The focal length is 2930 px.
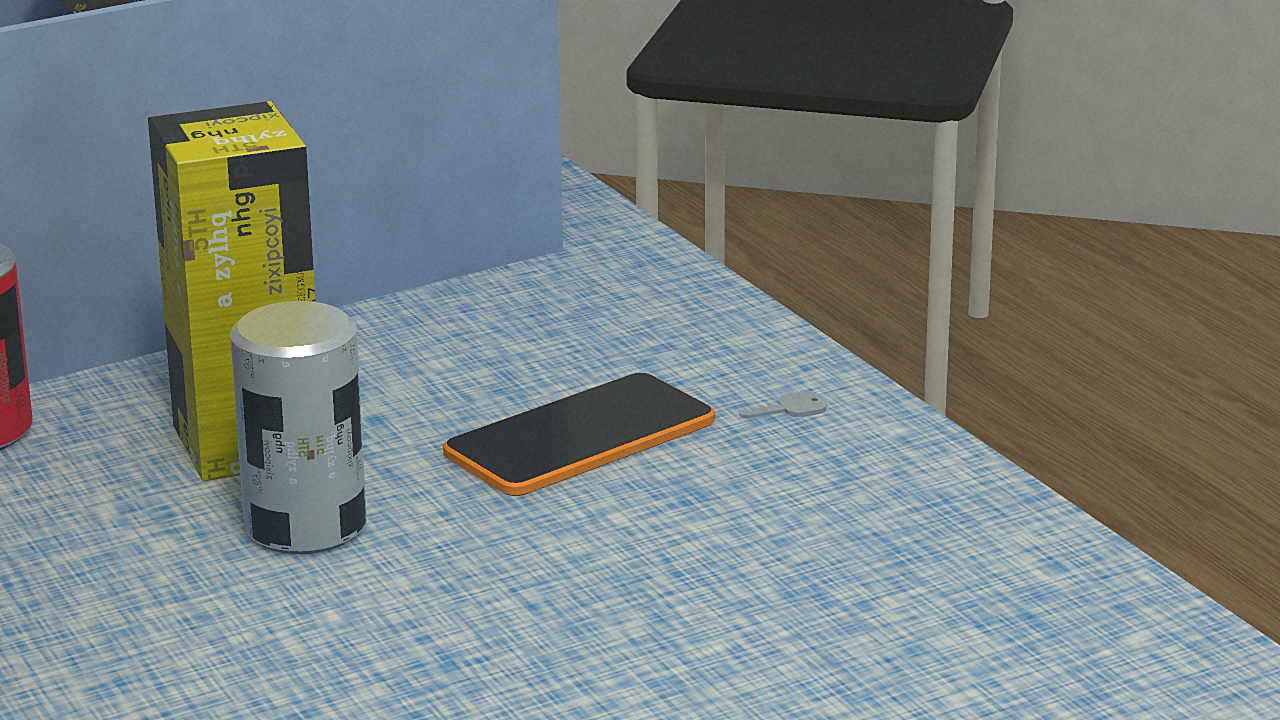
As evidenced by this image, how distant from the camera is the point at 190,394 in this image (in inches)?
64.13

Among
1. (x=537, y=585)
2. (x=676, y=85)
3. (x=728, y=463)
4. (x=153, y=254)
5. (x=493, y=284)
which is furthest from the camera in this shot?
(x=676, y=85)

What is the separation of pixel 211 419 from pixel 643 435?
0.24 metres

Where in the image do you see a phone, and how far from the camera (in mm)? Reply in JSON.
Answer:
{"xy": [577, 433], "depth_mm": 1671}

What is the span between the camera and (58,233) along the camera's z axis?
1.73 metres

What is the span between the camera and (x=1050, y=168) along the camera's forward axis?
14.433 ft

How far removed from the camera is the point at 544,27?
1.86 meters

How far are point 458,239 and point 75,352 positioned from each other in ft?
0.86

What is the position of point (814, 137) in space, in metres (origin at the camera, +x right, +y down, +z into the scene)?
(0.266, -0.340, 4.475)

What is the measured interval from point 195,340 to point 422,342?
0.23 meters

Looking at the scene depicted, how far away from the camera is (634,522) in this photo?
1592mm

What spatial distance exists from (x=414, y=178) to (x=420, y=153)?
1.7cm

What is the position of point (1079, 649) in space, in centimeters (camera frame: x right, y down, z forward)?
(22.0, 14.5, 146.9)

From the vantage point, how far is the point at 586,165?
4.59 meters

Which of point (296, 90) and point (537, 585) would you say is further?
point (296, 90)

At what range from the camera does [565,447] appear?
1.66 metres

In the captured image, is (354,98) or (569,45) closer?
(354,98)

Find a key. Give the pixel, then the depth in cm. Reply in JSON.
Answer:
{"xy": [791, 406], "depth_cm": 171.2}

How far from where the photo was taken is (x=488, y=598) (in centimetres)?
151.9
